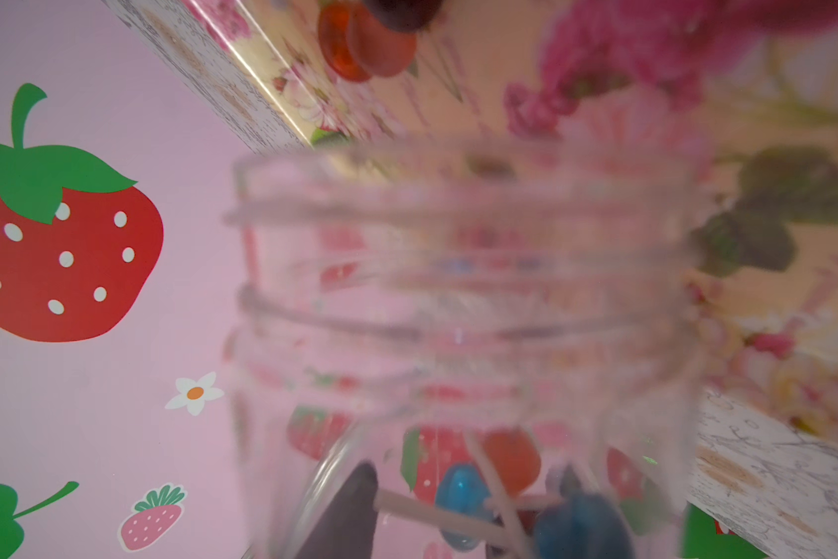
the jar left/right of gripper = left
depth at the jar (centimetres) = 12.2
